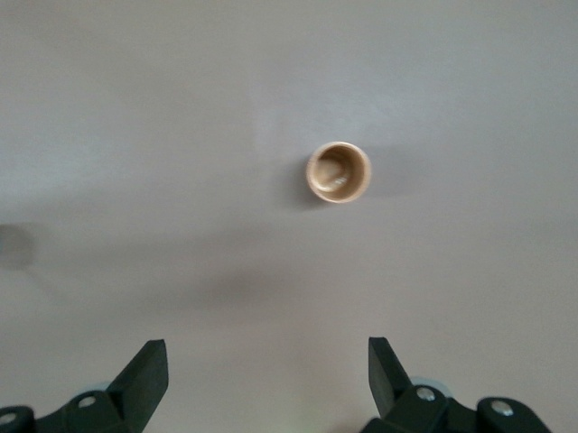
**how far to the cup from the fingertips**
44.7 cm.

